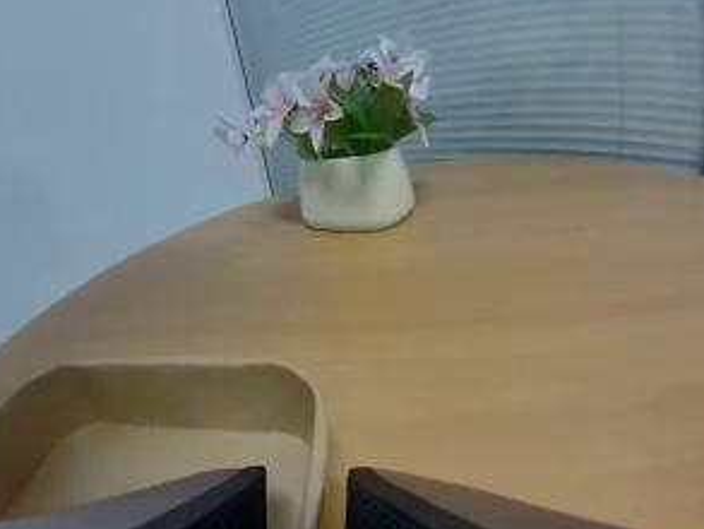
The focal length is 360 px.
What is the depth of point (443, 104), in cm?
67.2
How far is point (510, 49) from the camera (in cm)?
54.4
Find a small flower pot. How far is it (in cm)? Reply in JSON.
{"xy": [354, 183], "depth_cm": 34.8}
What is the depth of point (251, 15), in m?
0.828
